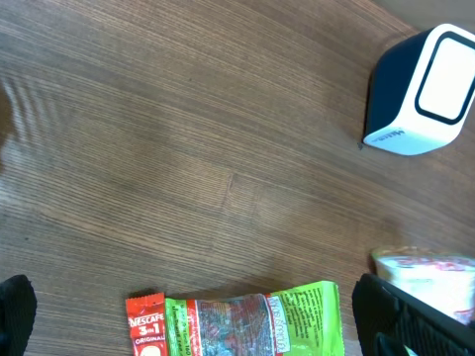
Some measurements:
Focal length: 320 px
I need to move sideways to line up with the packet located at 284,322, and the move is 3.1 inches right.
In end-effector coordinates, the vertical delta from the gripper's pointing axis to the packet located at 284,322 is 6.7 inches down.
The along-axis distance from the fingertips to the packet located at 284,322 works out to 5.1 inches.
